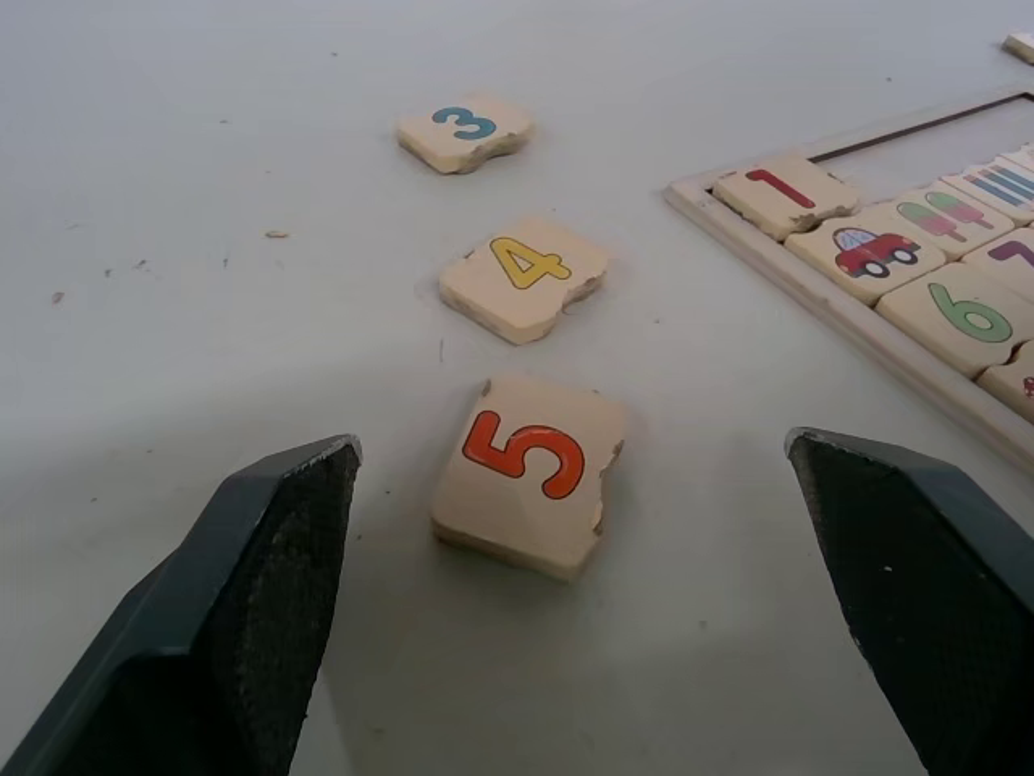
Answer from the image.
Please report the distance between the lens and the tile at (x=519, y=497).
0.104 m.
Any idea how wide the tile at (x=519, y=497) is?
0.026 m.
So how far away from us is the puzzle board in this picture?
0.212 m.
